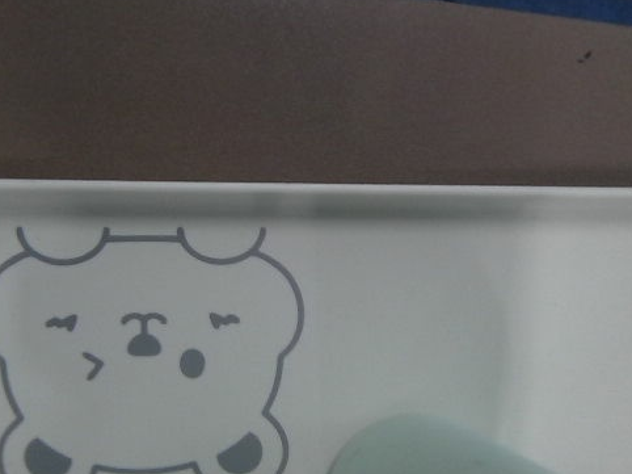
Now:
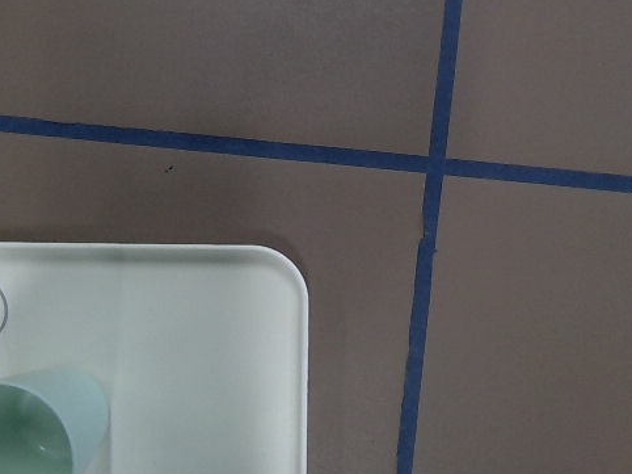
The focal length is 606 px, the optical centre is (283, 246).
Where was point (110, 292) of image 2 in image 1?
[488, 275]
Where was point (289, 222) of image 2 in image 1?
out of view
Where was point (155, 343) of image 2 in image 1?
[562, 363]
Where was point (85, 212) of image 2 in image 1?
[442, 132]
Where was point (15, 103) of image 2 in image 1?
out of view
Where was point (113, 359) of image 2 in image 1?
[490, 393]
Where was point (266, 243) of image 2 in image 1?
out of view
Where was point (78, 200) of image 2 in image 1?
[428, 110]
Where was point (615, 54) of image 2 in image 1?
out of view
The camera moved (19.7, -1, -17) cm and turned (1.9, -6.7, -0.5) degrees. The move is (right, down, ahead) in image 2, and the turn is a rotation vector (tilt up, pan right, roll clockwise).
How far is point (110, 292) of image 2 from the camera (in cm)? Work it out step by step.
Match in image 1: (488, 275)
Lens distortion: small
Without the rotation = (488, 275) rotated by (-1.9, 6.7, 0.5) degrees = (571, 299)
Disparity in x = 571 - 110 = 461 px
Pixels from centre = 571 - 283 = 288 px
Depth = (focal length × move right - pixels from centre × move ahead) / disparity = (606 × 19.7 - 288 × (-17)) / 461 = (11938.2 - (-4896)) / 461 = 16834.2 / 461 = 36.5 cm
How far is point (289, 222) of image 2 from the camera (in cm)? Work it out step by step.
Match in image 1: out of view, so can't triangulate
Depth ≈ 36.5 cm
